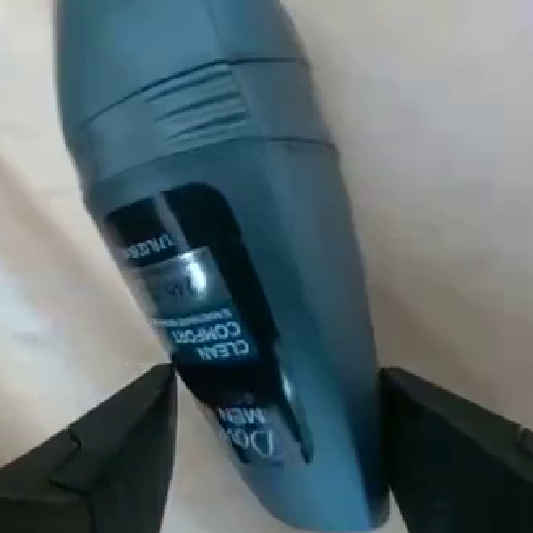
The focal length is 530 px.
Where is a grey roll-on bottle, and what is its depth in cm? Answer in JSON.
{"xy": [198, 136], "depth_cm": 7.1}
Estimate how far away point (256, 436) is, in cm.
8.5
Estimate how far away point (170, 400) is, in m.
0.093
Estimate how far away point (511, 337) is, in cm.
9.9
